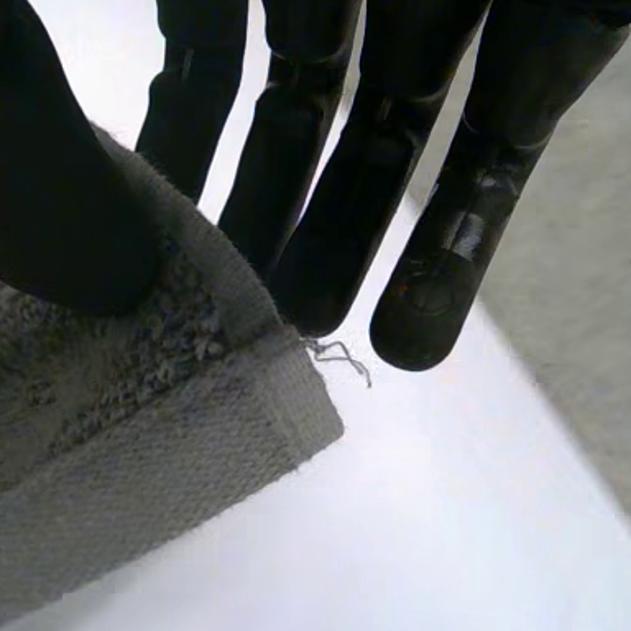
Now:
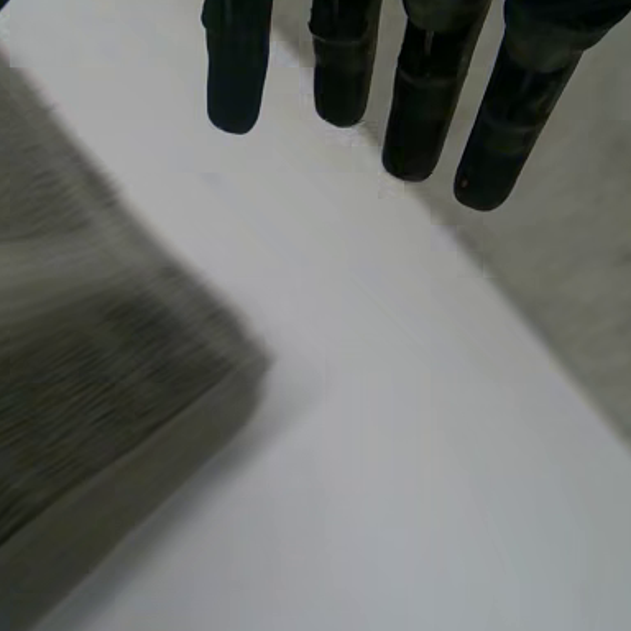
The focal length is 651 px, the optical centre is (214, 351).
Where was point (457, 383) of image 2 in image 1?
[426, 469]
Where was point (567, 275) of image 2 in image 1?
[585, 336]
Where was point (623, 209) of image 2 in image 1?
out of view
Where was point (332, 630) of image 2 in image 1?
out of view
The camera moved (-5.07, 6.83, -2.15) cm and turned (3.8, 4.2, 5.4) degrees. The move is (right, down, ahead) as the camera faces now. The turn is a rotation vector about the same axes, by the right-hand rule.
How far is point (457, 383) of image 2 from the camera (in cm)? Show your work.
In image 1: (426, 469)
Lens distortion: small
Without the rotation = (426, 469) rotated by (-3.8, -4.2, -5.4) degrees = (389, 493)
Shift in y = 493 - 383 = 110 px
Pixels from centre = 493 - 351 = 142 px
Depth = (focal length × move down - pixels from centre × move ahead) / shift = (651 × 6.83 - 142 × (-2.15)) / 110 = (4446.33 - (-305.3)) / 110 = 4751.63 / 110 = 43.2 cm
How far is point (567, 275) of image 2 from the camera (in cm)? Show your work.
In image 1: (585, 336)
Lens distortion: small
Without the rotation = (585, 336) rotated by (-3.8, -4.2, -5.4) degrees = (523, 348)
Shift in y = 348 - 275 = 73 px
Pixels from centre = 348 - 351 = -3 px
Depth = (focal length × move down - pixels from centre × move ahead) / shift = (651 × 6.83 - (-3) × (-2.15)) / 73 = (4446.33 - 6.45) / 73 = 4439.88 / 73 = 60.8 cm
